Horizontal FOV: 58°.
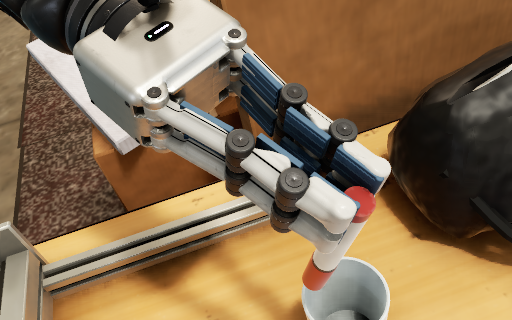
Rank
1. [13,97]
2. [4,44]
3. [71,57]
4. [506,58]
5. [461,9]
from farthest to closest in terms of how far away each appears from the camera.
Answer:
[4,44] > [13,97] > [71,57] > [461,9] > [506,58]

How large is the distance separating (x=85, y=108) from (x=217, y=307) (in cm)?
45.3

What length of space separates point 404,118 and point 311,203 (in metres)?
0.286

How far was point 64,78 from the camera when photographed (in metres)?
0.854

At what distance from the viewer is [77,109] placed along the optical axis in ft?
6.964

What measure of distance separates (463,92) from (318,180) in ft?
0.866

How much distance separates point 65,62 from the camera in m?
0.894

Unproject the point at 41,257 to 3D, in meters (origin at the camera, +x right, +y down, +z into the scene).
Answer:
(-0.243, 0.110, 0.526)

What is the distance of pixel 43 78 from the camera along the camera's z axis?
236.0 cm

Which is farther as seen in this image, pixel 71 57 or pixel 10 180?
pixel 10 180

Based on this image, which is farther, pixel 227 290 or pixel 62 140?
pixel 62 140

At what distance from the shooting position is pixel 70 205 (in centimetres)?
171.3

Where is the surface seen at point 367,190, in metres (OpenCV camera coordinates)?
(0.057, 0.016, 0.238)

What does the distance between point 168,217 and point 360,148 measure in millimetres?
387

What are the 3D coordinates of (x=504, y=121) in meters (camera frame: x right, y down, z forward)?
(0.215, -0.033, 0.401)

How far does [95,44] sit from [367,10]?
0.371 meters

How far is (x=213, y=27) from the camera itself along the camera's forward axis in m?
0.270

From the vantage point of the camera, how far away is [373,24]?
0.552 metres

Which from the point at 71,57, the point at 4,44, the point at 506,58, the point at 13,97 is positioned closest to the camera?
the point at 506,58

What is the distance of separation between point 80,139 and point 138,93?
1.857m

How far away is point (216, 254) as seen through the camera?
528mm

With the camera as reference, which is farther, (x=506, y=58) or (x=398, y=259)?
(x=398, y=259)

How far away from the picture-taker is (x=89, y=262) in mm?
519
